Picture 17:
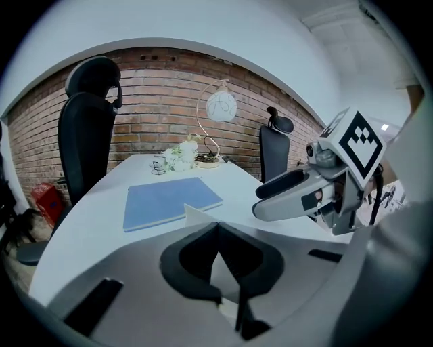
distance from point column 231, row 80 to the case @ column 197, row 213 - 864 mm
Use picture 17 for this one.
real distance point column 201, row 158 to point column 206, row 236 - 433 mm
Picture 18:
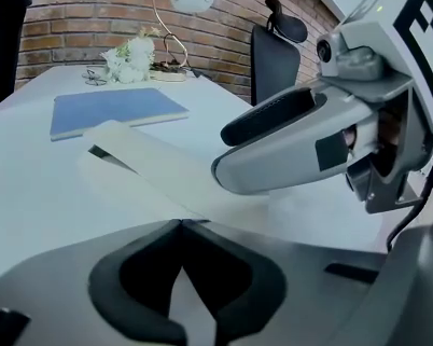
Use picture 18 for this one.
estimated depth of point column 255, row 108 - 164 mm
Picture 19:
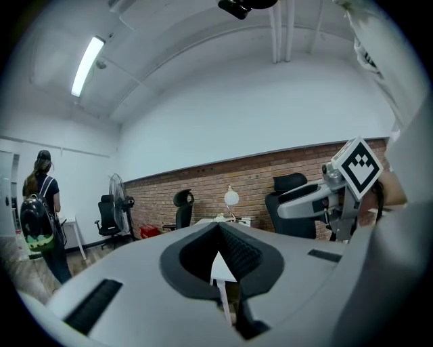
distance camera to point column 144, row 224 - 1705 mm
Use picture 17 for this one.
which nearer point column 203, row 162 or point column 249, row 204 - point column 249, row 204
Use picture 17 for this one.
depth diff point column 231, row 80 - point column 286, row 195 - 485 mm
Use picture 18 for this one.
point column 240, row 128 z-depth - 169 mm
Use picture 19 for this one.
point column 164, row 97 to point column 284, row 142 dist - 2050 mm
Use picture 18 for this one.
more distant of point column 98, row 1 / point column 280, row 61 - point column 280, row 61
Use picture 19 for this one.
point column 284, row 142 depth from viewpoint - 912 mm
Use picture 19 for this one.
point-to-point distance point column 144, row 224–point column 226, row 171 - 1999 mm
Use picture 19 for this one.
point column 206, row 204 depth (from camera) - 1294 mm
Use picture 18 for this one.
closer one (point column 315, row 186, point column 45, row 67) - point column 315, row 186
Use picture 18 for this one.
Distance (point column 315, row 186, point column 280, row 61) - 768 mm
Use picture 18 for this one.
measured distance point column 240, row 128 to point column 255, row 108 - 27 mm
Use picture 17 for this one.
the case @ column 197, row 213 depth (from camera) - 149 mm
